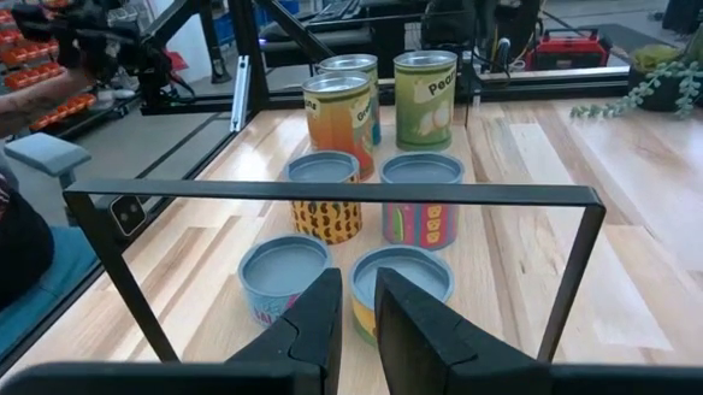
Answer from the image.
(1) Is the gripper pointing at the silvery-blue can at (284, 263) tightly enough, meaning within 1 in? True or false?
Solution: False
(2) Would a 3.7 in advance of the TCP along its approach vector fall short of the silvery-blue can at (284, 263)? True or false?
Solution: True
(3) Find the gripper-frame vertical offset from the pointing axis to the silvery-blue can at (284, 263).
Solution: Down 2.7 in
